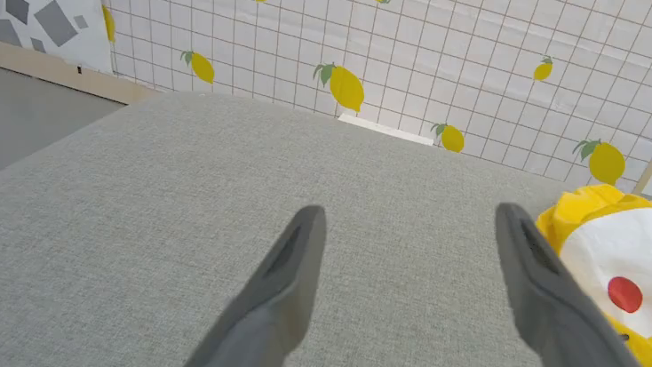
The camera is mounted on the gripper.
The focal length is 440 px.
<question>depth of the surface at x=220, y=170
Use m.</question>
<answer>Its depth is about 0.353 meters.</answer>
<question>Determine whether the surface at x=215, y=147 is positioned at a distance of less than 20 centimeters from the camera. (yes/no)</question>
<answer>No.</answer>
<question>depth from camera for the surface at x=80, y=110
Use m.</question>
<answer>Around 1.134 meters.</answer>
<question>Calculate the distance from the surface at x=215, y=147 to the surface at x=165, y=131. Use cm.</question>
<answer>Somewhere around 5.1 centimeters.</answer>
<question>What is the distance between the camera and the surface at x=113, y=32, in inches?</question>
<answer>I'd say 42.2 inches.</answer>
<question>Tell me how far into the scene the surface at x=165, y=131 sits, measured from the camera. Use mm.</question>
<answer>About 402 millimeters from the camera.</answer>
